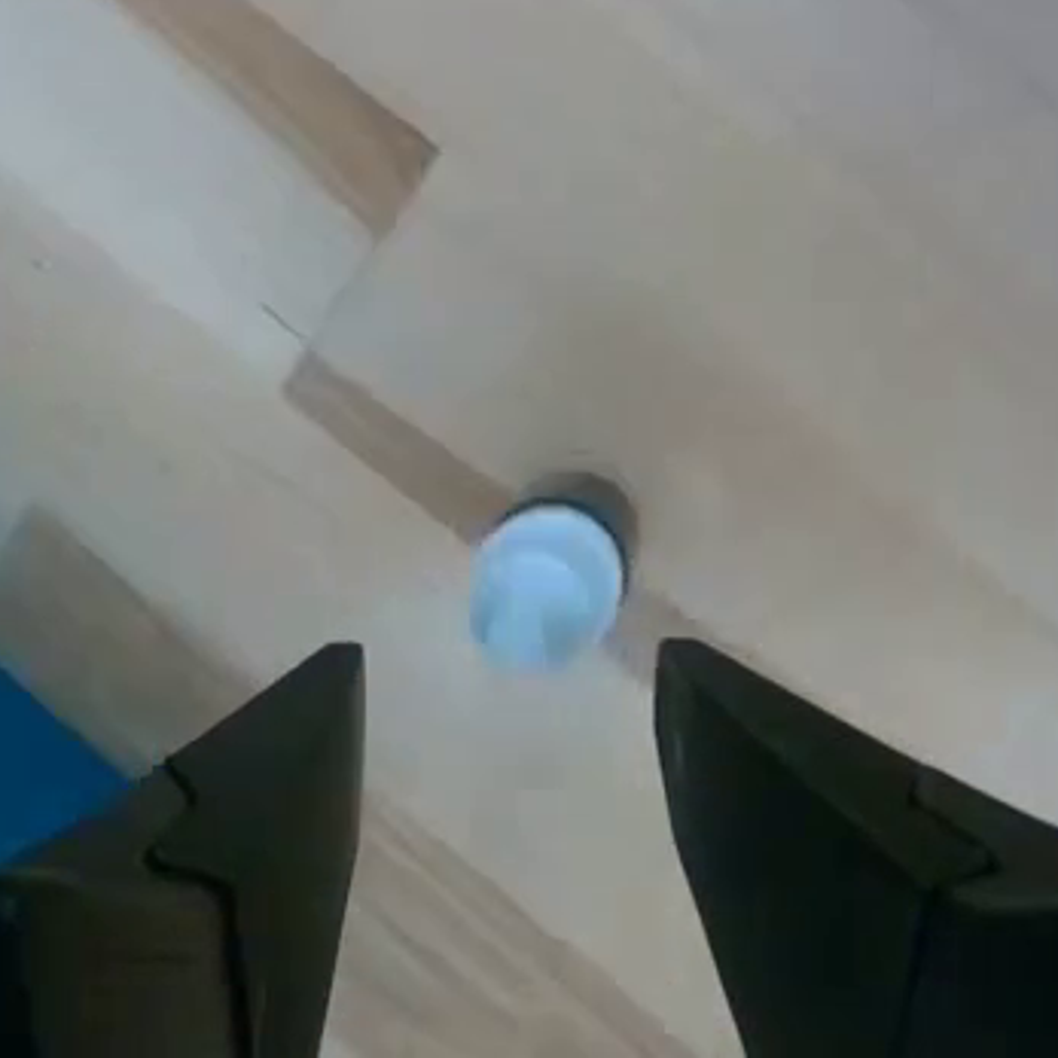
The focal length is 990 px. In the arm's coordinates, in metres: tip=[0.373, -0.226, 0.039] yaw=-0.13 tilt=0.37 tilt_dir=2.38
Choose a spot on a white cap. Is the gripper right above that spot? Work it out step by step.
White cap: at (547, 556)
Going straight down, the gripper lands at: (540, 664)
Error right in the image ≈ 0.001 m
Error up in the image ≈ 0.013 m
Image right, in the arm's axes = (cos(yaw), sin(yaw)) = (cos(-0.13), sin(-0.13)) = (0.992, -0.130)
Image up, in the arm's axes = (-sin(yaw), cos(yaw)) = (0.130, 0.992)
Move = error right * image right + error up * image up = 0.001 * (0.992, -0.130) + 0.013 * (0.130, 0.992) = (0.003, 0.013) m
Goal = tip + move = (0.373, -0.226) + (0.003, 0.013) = (0.376, -0.213) m
Distance to move = sqrt(0.003^2 + 0.013^2) = 0.013 m
Lined up (within 0.02 m)? 0.013 < 0.02, so yes
